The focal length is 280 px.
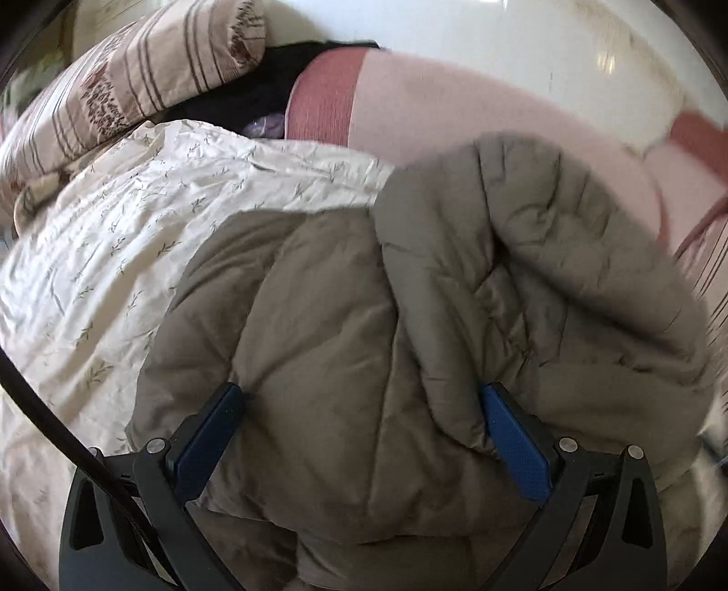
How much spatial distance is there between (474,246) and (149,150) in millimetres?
470

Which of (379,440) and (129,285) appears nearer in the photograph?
(379,440)

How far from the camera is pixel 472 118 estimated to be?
0.287 m

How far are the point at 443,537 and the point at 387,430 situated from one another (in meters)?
0.049

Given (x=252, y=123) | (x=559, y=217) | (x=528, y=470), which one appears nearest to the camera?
(x=528, y=470)

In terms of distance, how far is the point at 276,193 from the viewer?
0.291 metres

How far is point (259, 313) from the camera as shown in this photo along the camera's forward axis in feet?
0.376

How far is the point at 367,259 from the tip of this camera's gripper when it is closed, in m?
0.056

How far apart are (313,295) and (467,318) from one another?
0.065 meters

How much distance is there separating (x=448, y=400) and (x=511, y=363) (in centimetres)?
3.8

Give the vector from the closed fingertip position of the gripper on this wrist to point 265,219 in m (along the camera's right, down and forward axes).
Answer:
(-0.060, -0.087, 0.030)

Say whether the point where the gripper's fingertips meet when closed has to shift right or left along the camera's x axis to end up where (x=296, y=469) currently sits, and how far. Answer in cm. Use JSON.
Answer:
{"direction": "left", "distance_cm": 2.1}

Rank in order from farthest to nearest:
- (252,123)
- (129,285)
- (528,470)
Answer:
(252,123) > (129,285) > (528,470)

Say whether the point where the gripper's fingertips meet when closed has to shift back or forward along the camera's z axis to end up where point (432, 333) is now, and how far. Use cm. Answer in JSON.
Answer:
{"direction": "back", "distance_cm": 3.2}

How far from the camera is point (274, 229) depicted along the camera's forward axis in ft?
0.507

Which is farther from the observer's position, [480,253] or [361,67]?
[361,67]

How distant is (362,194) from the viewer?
0.318 m

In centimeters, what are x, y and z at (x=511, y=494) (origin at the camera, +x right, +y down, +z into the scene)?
(5.4, 6.9, 7.3)

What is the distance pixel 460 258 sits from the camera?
0.114 metres

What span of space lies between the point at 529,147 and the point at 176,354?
0.227 meters

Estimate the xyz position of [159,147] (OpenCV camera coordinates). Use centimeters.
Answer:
(-31.8, -24.5, 30.2)

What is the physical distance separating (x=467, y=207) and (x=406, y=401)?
97 millimetres

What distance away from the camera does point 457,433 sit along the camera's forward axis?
0.278 ft

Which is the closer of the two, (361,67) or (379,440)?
(379,440)

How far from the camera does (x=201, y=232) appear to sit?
237 mm

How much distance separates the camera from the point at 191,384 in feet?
0.311

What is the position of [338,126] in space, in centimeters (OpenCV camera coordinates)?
(-3.0, -22.9, 30.9)
